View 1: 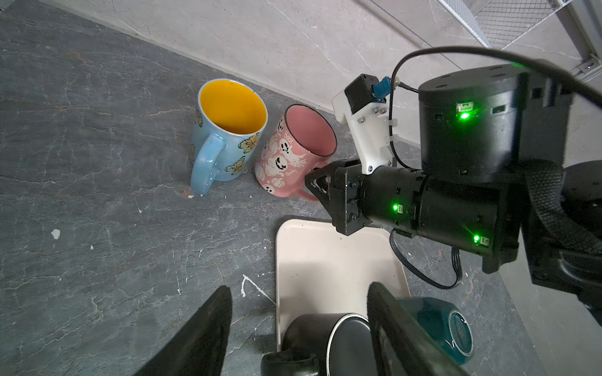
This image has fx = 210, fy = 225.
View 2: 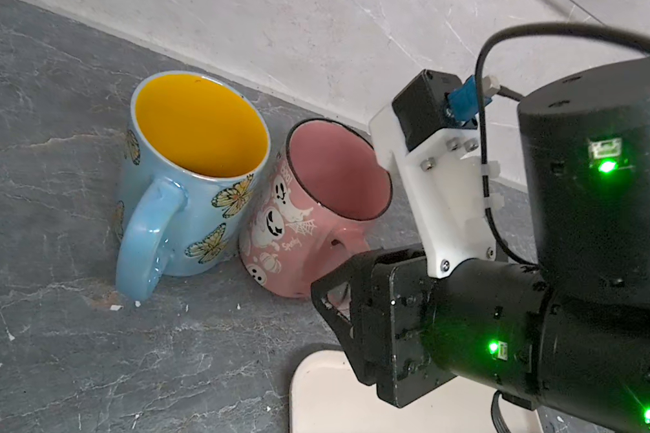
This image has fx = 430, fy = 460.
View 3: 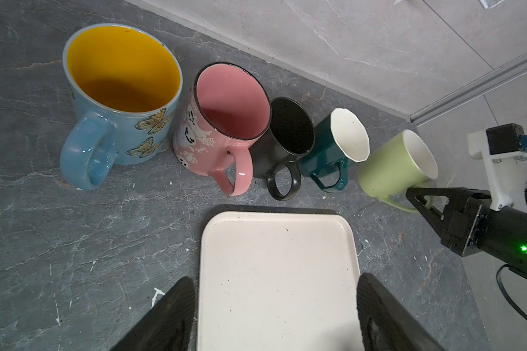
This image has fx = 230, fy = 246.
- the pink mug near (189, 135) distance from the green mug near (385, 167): 12 in
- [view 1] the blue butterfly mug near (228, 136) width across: 3 in
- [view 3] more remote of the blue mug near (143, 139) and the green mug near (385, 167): the green mug
